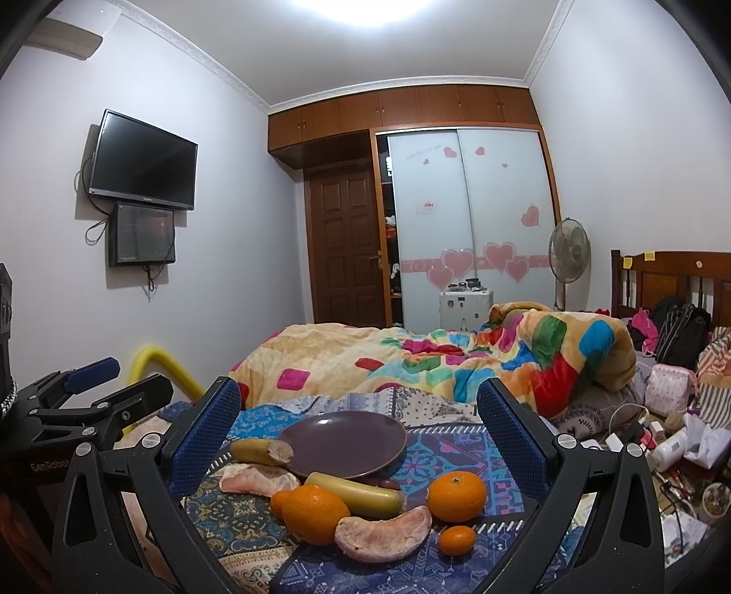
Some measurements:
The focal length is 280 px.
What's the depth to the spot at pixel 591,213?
1.34 m
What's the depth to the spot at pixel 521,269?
1.97 m
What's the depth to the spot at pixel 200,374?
1.50 m
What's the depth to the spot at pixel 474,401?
0.61 m
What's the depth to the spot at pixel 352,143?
2.36 m
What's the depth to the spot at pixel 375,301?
2.89 m
